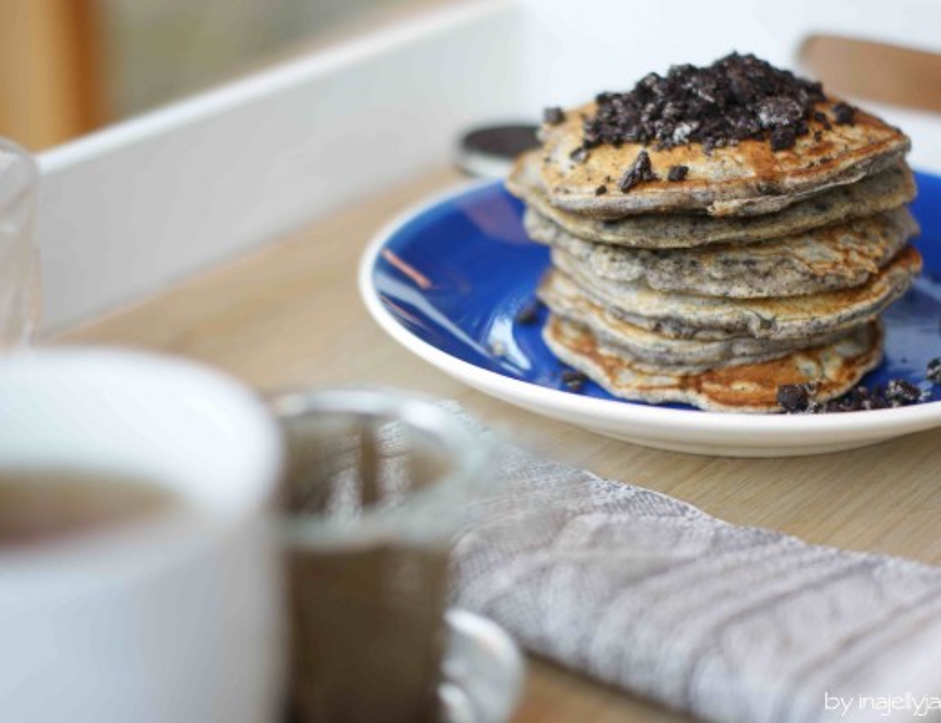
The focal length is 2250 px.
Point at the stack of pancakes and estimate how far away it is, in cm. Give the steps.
Pixel: (722, 255)
Opposite edges: (552, 259), (914, 252)
Span in the image = √((914 − 552)² + (259 − 252)²) = 362 px
Real span ≈ 10.3 cm
Distance from the camera = focal length × real span / span in the image = 2250 × 10.3 / 362 = 64.0 cm
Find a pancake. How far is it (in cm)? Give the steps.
Pixel: (724, 226)
Opposite edges: (514, 194), (912, 197)
Span in the image = √((912 − 514)² + (197 − 194)²) = 398 px
Real span ≈ 11.3 cm
Distance from the camera = focal length × real span / span in the image = 2250 × 11.3 / 398 = 63.9 cm
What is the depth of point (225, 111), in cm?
78.1
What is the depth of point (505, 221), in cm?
76.8
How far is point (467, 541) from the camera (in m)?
0.552
